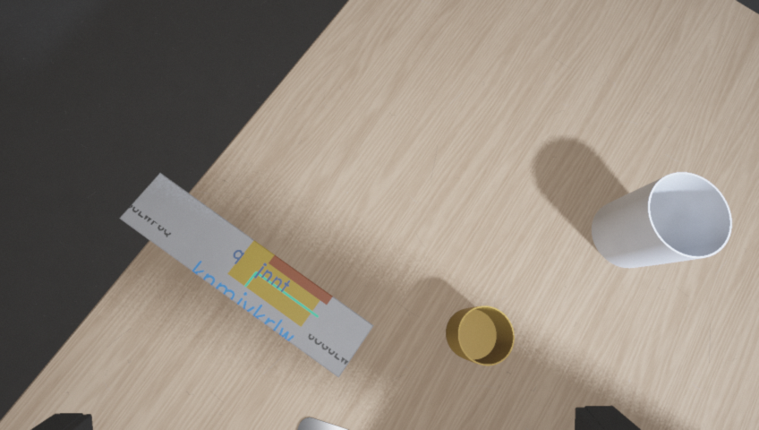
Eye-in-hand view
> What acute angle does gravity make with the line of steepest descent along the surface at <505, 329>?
~1 deg
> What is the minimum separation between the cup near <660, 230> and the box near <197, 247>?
~23.8 centimetres
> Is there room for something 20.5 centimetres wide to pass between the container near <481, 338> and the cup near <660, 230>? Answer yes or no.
no
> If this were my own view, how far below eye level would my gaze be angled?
~76 deg
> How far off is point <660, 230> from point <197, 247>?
~43.1 centimetres
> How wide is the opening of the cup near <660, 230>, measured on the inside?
~7.0 centimetres
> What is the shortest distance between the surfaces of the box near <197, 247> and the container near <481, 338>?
~7.2 centimetres
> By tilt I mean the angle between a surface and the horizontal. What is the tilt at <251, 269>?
~0 deg
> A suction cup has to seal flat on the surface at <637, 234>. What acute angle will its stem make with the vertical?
~89 deg
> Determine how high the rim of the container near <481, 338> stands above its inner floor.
~3.9 centimetres
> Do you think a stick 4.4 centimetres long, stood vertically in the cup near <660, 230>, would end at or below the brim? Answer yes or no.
yes
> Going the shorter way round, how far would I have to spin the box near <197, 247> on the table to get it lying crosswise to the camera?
~35 deg
